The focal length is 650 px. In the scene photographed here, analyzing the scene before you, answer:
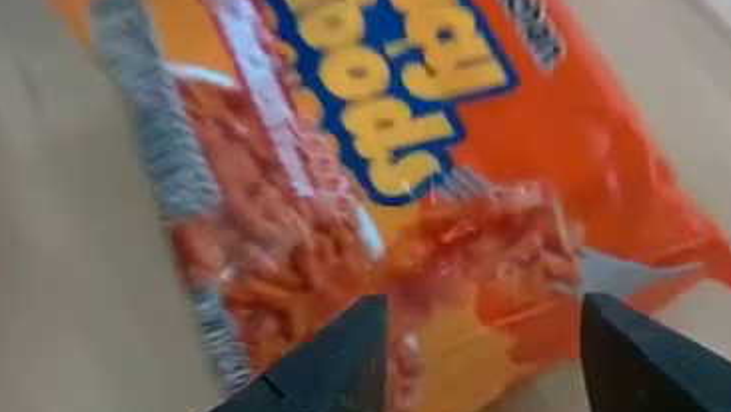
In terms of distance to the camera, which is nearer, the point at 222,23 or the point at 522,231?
the point at 522,231

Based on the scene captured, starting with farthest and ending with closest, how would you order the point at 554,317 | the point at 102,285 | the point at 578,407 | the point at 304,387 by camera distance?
the point at 102,285 > the point at 578,407 > the point at 554,317 > the point at 304,387

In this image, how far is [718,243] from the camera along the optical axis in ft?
0.425

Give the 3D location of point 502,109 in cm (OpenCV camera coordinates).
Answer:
(3.0, -2.1, 14.0)

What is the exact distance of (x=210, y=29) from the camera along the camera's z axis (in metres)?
0.153

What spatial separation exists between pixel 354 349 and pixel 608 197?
0.074m

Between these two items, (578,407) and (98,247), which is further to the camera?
(98,247)

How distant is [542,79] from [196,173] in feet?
0.255

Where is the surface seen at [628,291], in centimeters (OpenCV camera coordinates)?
(5.5, 1.8, 12.9)

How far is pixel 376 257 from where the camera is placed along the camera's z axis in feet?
0.442

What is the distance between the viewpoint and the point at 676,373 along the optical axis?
0.071 meters

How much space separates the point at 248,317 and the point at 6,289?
0.088m

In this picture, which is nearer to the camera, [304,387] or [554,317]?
[304,387]

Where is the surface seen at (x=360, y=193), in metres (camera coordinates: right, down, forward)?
(-0.001, -0.003, 0.139)

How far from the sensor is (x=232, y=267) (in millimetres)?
138

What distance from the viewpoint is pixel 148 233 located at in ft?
0.601

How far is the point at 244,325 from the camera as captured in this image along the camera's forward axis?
13.7 centimetres

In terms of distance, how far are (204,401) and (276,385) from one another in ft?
0.335

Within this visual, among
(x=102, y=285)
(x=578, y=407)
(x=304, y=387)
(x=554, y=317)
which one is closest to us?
(x=304, y=387)

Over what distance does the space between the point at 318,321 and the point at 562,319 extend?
5.0 centimetres

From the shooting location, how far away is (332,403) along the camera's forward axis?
70mm

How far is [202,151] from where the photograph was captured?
0.145 m
